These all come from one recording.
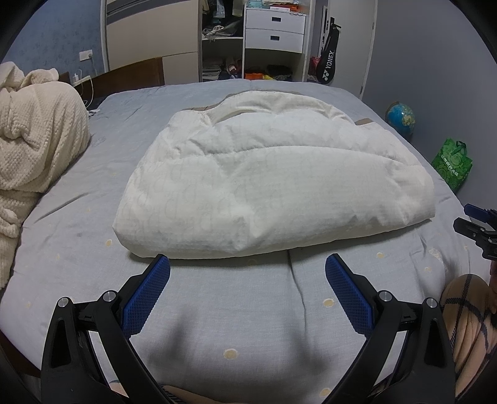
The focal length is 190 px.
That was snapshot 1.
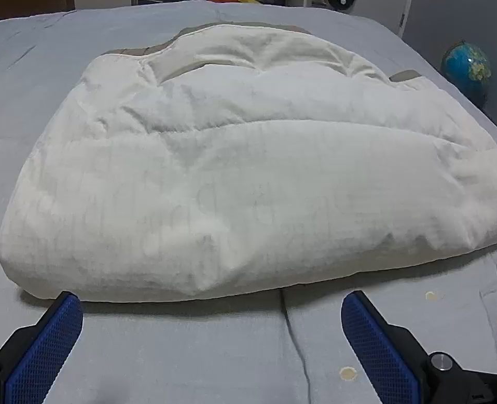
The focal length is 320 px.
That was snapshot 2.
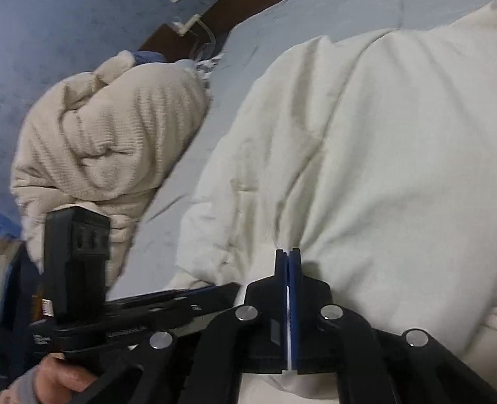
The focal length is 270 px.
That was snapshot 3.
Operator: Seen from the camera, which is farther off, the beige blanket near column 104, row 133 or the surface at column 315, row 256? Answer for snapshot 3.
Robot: The beige blanket near column 104, row 133.
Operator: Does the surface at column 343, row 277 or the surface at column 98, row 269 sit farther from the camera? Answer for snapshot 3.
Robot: It would be the surface at column 98, row 269.
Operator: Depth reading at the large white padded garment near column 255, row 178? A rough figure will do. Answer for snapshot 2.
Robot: 199 millimetres or so.
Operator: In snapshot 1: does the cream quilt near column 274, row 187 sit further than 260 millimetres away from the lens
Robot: No
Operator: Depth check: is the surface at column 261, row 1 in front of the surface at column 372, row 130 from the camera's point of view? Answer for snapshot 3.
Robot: No
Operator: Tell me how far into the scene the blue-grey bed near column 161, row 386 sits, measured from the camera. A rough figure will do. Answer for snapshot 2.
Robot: 163 millimetres from the camera.
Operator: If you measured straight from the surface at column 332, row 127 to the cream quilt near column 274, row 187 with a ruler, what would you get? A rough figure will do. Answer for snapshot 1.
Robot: Roughly 137 millimetres.
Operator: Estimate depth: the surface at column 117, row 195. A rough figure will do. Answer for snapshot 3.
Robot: About 726 millimetres from the camera.
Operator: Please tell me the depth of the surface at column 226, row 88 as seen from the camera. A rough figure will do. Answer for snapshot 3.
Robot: The surface at column 226, row 88 sits about 815 millimetres away.
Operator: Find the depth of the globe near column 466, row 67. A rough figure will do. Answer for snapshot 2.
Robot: It's 1243 millimetres away.
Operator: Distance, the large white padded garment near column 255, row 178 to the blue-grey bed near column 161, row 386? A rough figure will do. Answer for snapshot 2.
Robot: It's about 140 millimetres.
